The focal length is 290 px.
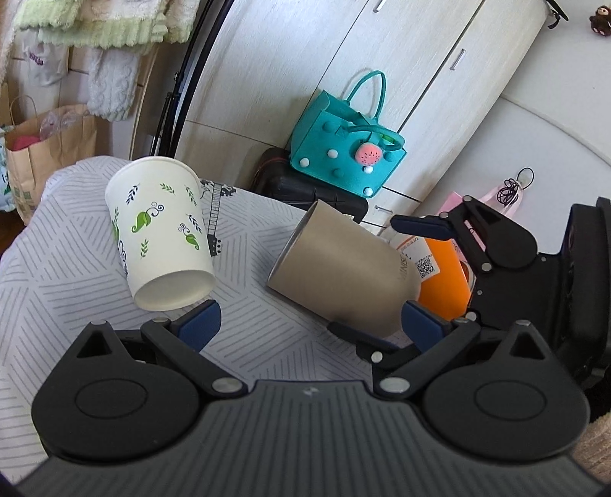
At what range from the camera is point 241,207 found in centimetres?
26.7

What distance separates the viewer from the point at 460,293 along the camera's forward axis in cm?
24.1

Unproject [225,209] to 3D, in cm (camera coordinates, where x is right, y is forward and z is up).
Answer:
(-7.6, 25.3, 2.4)

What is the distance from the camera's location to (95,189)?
0.184 m

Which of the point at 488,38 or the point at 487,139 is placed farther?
the point at 487,139

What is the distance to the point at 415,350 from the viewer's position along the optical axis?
0.464 feet

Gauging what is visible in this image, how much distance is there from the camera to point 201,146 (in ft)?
2.642

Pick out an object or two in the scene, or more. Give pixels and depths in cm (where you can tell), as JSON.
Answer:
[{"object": "brown paper bag", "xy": [46, 141]}, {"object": "white patterned cloth", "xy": [68, 244], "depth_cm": 14.2}, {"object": "orange cup", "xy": [443, 275], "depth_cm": 25.3}, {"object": "pink bag", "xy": [500, 195], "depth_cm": 81.5}, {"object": "tan cup", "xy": [340, 267], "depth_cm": 18.1}, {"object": "teal bag", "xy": [343, 160], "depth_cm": 74.2}]

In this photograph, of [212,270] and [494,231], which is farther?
[494,231]

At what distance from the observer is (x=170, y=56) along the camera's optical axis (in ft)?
2.476

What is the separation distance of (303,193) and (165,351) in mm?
705

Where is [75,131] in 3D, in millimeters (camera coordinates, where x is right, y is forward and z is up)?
(-640, 544, 287)

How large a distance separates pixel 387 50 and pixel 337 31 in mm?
170

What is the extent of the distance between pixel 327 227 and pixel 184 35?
0.665 metres

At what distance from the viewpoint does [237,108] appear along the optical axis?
0.753 meters

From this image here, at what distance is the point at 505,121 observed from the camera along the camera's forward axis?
2.881 ft

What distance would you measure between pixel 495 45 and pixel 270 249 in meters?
1.124

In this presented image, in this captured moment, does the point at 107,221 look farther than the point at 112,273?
Yes
